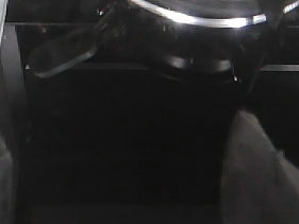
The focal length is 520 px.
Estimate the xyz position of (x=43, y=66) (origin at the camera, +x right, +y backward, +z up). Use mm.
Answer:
(-68, -332, 29)

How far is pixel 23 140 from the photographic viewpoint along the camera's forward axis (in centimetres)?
30.2

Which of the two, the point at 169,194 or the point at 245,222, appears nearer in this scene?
the point at 245,222

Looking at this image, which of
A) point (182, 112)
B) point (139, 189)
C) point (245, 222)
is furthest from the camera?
point (182, 112)

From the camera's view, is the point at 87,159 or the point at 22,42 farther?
the point at 22,42

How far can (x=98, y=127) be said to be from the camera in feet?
1.02

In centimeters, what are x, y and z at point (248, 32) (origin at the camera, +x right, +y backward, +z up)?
(6.9, -36.1, 5.5)

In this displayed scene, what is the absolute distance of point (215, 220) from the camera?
0.29 metres

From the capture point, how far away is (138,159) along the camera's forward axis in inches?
11.88

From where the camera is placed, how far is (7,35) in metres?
0.34

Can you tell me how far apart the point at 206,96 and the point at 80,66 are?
0.08 metres

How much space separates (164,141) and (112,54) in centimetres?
7.2

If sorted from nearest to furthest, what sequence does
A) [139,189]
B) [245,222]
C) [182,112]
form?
[245,222]
[139,189]
[182,112]

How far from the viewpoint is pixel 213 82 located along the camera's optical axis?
33.6 cm

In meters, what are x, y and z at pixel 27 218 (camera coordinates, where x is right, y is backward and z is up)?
(-0.064, -0.279, -0.055)

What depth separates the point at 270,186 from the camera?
0.331 feet

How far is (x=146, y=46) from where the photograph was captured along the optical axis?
0.35 metres

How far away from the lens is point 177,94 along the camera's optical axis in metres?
0.33

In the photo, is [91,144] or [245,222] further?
[91,144]

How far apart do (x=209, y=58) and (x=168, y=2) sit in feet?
0.16

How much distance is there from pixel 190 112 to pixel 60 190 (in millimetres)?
91

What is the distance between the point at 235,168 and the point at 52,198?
0.18 meters

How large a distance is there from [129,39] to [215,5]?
0.06 meters
